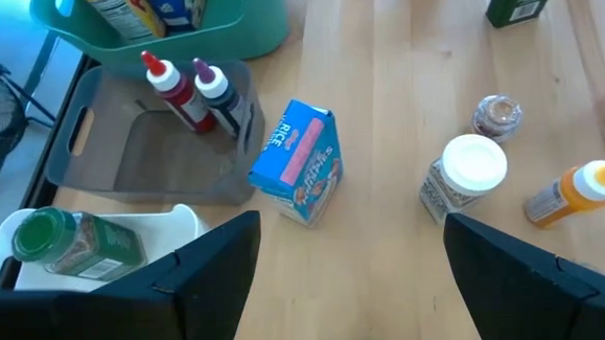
Along the approach direction, how far must the gripper still advance to reach the white-capped jar at [468, 175]? (in inches) -> 5
How far must I translate sideways so my jaws align with the yellow bottle at [578, 189]? (in inches) Use signs: + is right. -> 7
What's the approach distance from the fingertips to the yellow bottle at [578, 189]? (in inches) -> 5
Distance the end effector must still advance to come level with the blue box at [297, 164]? (in inches) -> 5
teleop check: sideways distance from claw to the blue box at [297, 164]? (in inches) Count right as positive. -> -1
how far sideways is the white-capped jar at [468, 175] from the tool tip
(in inches) Count right as positive. -> 4
